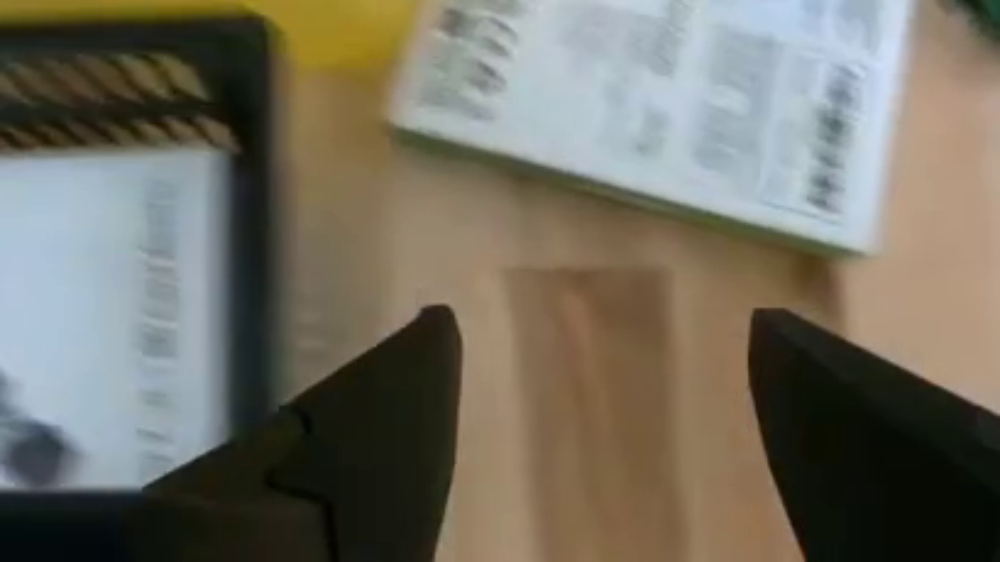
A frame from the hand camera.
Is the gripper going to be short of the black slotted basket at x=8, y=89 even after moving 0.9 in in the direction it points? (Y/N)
Y
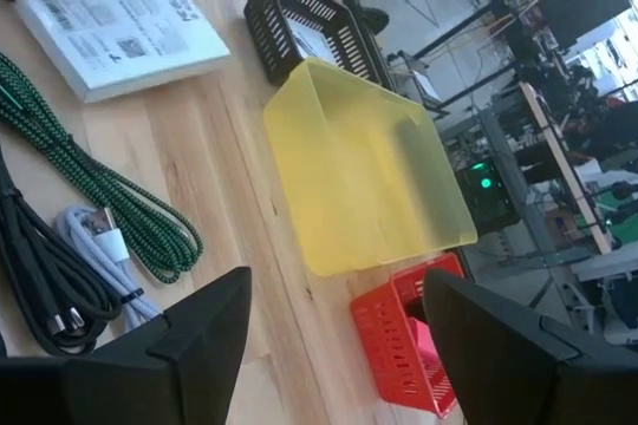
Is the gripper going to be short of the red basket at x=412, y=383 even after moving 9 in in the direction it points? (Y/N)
N
